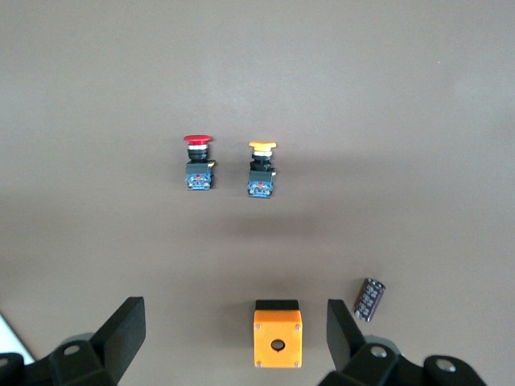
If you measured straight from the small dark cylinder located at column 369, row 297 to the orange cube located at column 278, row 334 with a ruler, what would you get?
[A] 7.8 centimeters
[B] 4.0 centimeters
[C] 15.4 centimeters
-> [C]
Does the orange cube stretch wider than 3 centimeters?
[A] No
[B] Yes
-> [B]
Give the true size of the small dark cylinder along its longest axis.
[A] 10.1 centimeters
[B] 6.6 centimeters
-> [B]
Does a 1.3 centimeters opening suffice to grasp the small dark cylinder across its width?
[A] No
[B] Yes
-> [A]
